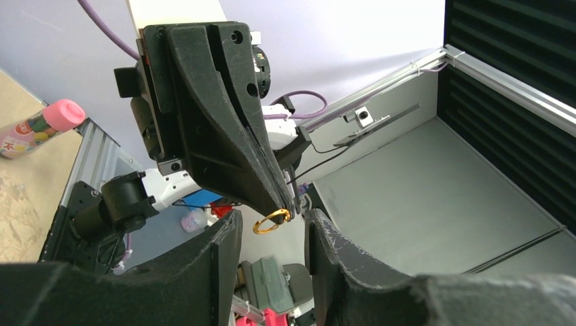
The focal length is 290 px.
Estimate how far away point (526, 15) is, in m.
2.019
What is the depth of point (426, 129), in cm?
351.9
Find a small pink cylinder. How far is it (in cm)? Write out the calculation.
Location: (26, 134)
Edges: (33, 115), (45, 141)
Size in the image = sqrt((45 - 33)^2 + (141 - 115)^2) = 29 px
Physical size: about 4.1 cm
Depth = focal length * physical size / size in the image = 290 * 4.1 / 29 = 41.0 cm
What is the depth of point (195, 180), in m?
0.199
